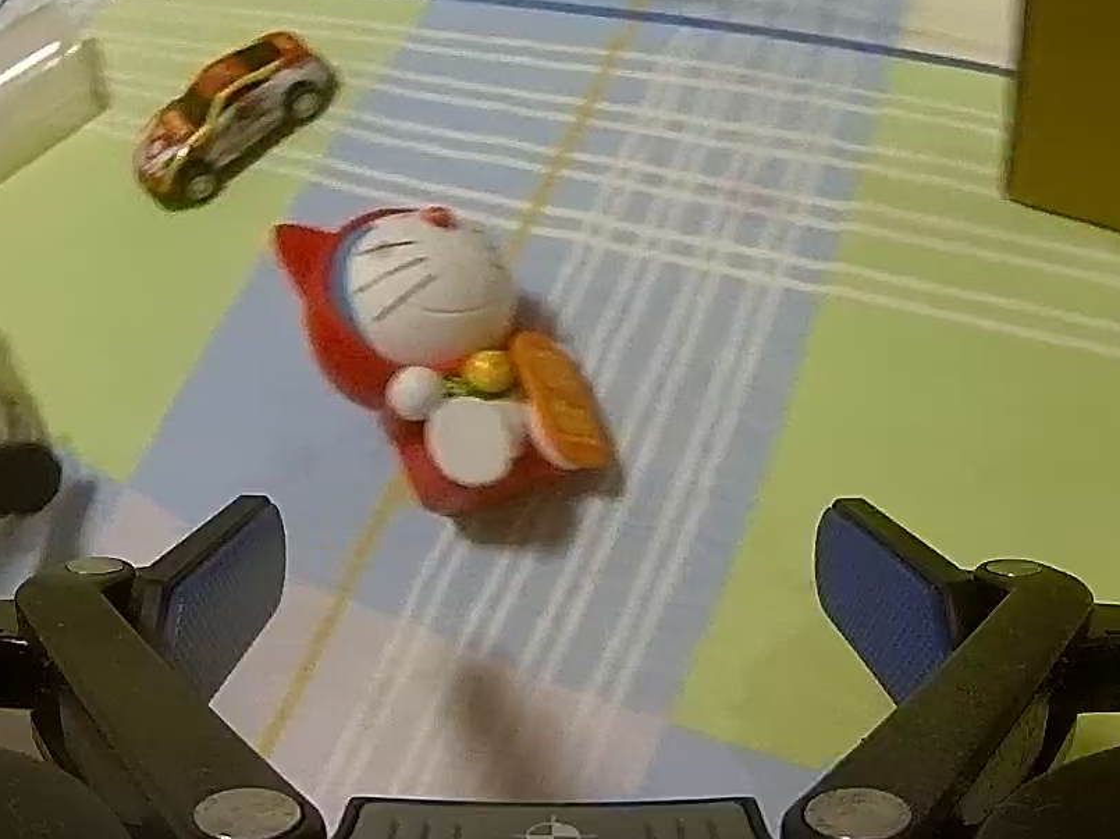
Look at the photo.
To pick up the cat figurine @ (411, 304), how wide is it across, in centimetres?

3.9 centimetres

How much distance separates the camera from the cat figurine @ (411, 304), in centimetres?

20.1 centimetres

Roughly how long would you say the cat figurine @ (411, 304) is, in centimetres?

6.5 centimetres

